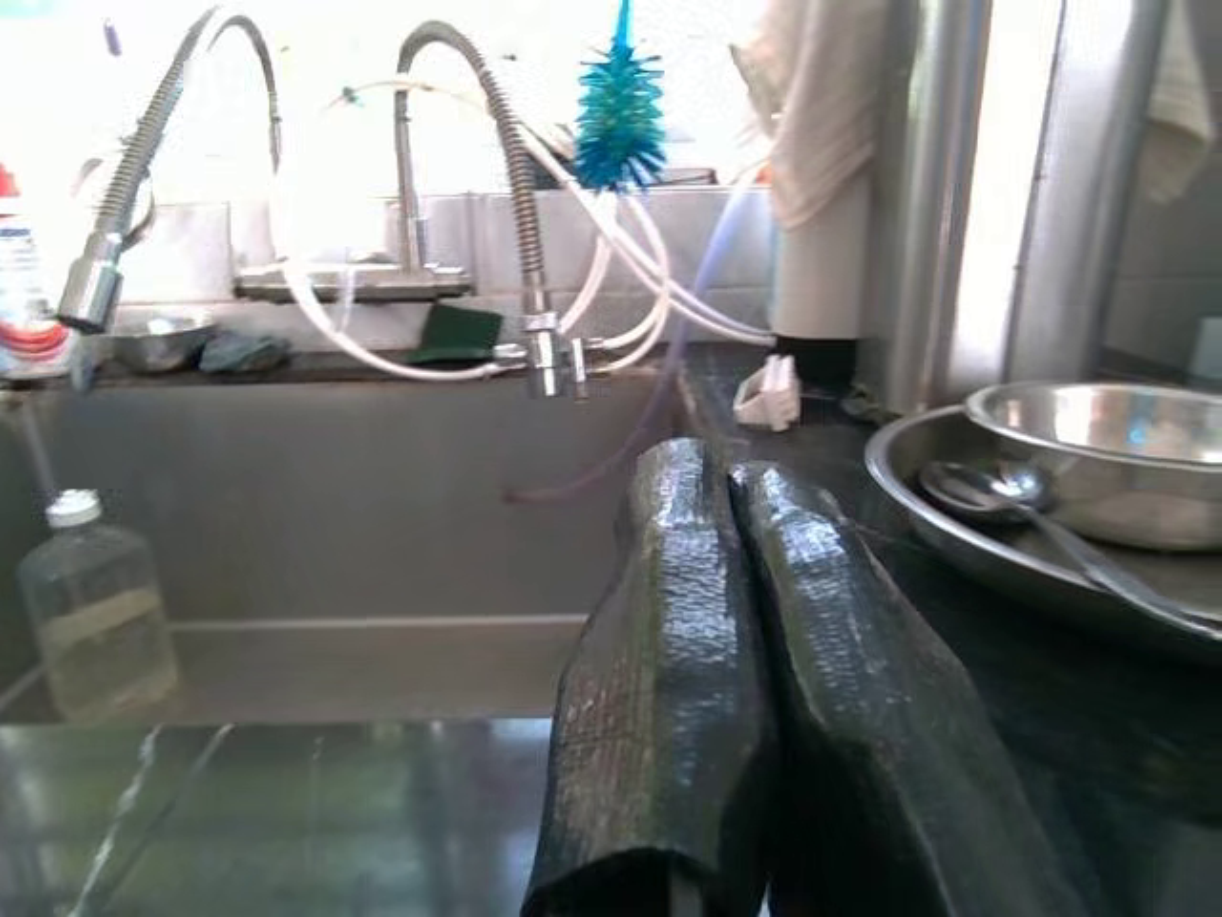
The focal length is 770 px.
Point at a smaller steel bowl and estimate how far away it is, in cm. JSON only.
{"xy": [155, 342], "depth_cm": 60.0}
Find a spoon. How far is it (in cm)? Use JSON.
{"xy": [1016, 495], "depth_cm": 28.2}
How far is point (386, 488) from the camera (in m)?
0.619
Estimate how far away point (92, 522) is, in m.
0.536
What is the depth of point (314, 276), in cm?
58.3
